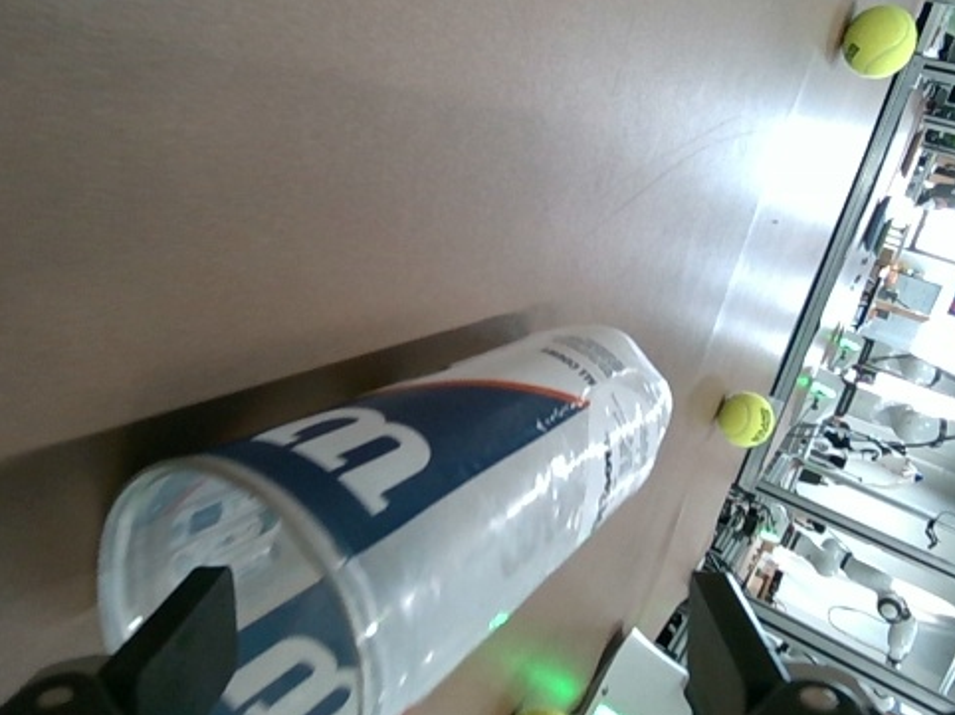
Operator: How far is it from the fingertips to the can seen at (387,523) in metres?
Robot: 0.025 meters.
